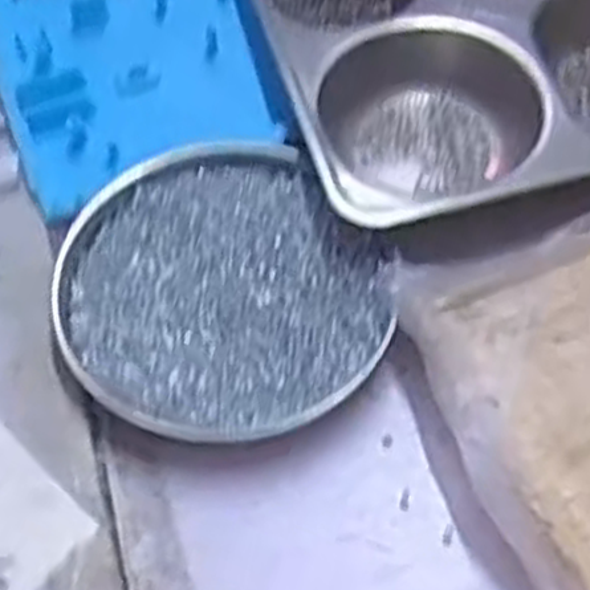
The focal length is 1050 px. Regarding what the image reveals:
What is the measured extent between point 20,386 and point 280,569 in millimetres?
128

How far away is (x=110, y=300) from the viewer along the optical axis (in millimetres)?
438

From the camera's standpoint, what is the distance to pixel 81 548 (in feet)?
1.265

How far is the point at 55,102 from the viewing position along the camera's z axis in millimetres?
493

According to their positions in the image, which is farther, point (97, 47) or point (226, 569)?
point (97, 47)

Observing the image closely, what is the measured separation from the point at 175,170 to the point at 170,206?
16mm

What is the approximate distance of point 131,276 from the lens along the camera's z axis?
0.447 meters

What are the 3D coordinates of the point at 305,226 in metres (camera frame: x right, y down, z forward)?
(0.005, -0.030, 0.452)

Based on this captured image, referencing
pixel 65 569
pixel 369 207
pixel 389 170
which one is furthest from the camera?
pixel 389 170

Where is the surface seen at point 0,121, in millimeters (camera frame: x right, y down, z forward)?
(-132, -78, 488)

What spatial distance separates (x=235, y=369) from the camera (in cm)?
42.4

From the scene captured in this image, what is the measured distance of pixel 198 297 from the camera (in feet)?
1.447

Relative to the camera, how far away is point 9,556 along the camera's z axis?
1.265 feet

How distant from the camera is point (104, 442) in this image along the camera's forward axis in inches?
16.37

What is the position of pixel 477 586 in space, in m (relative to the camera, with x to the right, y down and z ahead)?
(0.067, 0.108, 0.378)

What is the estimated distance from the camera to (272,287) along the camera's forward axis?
44.3cm

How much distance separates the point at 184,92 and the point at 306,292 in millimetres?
121

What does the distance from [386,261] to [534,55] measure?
12.5cm

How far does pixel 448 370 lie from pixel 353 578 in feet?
0.280

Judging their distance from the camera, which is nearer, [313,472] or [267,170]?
[313,472]

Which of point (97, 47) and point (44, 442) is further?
point (97, 47)

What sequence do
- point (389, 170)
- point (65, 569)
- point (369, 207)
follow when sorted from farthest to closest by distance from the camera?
point (389, 170) > point (369, 207) > point (65, 569)

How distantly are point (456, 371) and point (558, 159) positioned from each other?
10.6 cm
